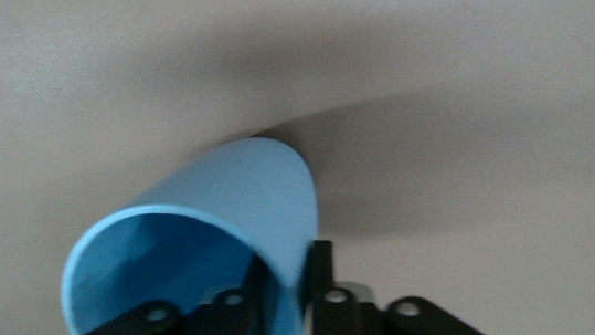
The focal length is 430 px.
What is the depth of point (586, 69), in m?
0.200
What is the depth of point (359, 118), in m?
0.217
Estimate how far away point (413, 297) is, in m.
0.114
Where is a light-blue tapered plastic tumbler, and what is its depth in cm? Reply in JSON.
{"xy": [180, 245], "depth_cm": 18.8}
